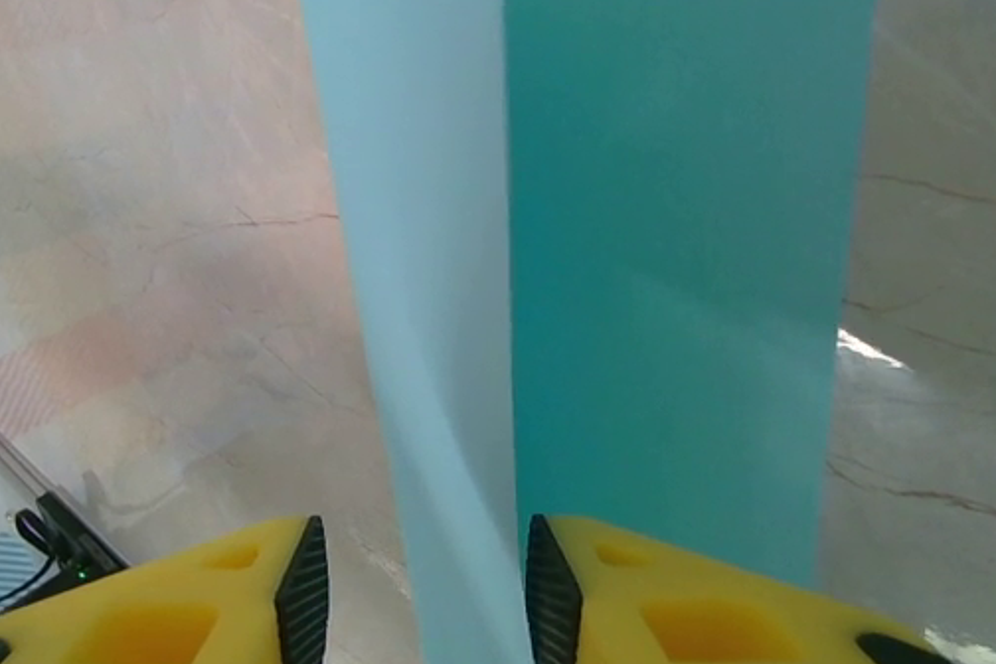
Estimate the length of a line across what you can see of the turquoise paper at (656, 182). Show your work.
True span ≈ 4.9 cm
Opposite edges: (513, 168), (851, 201)
Span in the image = sqrt((851 - 513)^2 + (201 - 168)^2) = 340 px
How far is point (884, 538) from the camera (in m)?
0.10
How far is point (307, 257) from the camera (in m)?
0.18
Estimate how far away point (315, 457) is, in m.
0.22
